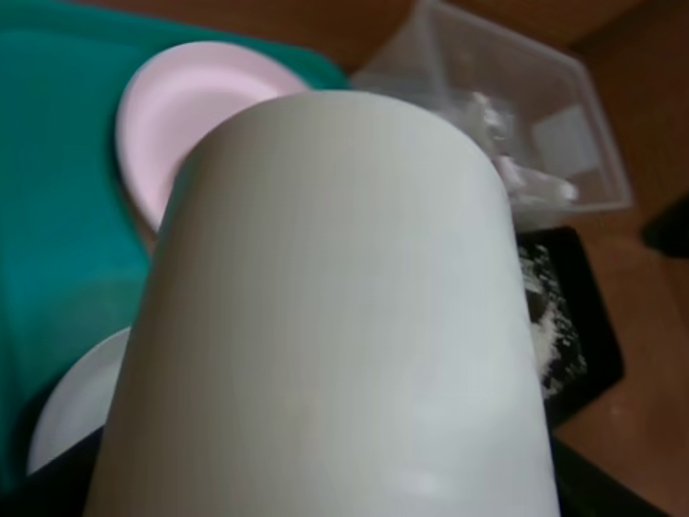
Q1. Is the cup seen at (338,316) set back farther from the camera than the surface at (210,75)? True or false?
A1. False.

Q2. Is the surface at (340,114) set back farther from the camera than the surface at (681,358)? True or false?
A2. False.

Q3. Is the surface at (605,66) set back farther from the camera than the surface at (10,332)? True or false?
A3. True.

